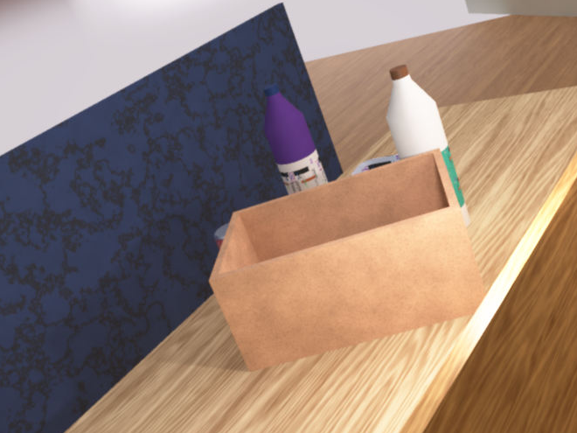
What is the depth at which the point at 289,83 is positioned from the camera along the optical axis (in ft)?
7.16

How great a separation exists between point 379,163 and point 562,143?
14.75 inches

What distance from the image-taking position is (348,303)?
43.97 inches

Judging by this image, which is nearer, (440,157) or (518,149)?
(440,157)

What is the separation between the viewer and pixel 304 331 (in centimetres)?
114.1

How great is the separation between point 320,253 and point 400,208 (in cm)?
28.2

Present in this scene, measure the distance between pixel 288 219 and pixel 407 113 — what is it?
0.912 feet

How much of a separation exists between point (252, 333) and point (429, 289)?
27.6cm

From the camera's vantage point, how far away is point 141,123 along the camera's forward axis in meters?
1.75

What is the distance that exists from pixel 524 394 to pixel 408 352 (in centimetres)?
29.4

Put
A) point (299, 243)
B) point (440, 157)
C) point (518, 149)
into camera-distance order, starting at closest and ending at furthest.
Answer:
point (440, 157) < point (299, 243) < point (518, 149)

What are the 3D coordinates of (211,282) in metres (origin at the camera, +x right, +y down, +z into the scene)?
(-0.116, 0.098, 1.120)

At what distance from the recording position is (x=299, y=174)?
1557 millimetres

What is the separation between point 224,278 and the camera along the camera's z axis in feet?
3.66

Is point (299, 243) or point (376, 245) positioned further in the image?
point (299, 243)

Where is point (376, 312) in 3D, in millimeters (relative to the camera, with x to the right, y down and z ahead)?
(131, 143, 1119)

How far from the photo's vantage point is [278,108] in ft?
5.00

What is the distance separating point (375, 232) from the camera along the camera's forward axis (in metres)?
1.07

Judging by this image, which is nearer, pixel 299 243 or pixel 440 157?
pixel 440 157

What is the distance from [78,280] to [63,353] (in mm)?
156

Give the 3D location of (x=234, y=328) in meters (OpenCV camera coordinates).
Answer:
(-0.082, 0.171, 1.149)

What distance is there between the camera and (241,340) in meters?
1.16

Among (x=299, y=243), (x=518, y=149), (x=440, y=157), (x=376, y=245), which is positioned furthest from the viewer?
(x=518, y=149)
